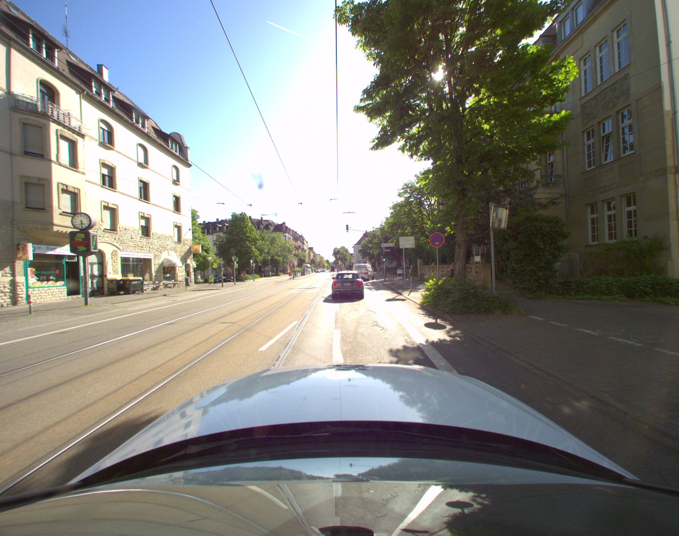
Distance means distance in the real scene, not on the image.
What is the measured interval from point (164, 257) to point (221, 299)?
1723cm

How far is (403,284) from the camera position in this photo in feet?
67.0

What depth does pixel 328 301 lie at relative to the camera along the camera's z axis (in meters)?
11.7

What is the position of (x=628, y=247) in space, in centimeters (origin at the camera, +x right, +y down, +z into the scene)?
(1264, -81, 1129)

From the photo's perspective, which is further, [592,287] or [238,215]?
[238,215]

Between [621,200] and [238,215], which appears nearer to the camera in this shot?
[621,200]

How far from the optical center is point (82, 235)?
14.0 metres

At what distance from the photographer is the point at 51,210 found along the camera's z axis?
50.6ft

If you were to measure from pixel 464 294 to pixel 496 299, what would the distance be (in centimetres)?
87

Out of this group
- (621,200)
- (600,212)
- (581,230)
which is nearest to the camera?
(621,200)

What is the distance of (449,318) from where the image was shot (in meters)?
7.59

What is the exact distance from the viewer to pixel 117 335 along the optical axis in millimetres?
6482

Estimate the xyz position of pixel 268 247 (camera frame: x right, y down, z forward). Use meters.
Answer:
(-18.04, -4.38, 60.33)

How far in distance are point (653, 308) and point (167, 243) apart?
34.6m

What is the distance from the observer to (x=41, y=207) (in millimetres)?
15216

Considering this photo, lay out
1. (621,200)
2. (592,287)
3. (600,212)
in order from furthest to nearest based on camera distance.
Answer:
(600,212) > (621,200) > (592,287)

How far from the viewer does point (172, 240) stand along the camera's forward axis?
2844cm

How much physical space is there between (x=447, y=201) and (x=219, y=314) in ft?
30.1

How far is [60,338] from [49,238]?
1477cm

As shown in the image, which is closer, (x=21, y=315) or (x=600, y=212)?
(x=21, y=315)

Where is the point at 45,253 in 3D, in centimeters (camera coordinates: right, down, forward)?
(-2119, -88, 1803)

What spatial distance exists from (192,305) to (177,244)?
69.0 ft

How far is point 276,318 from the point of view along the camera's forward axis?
777 cm
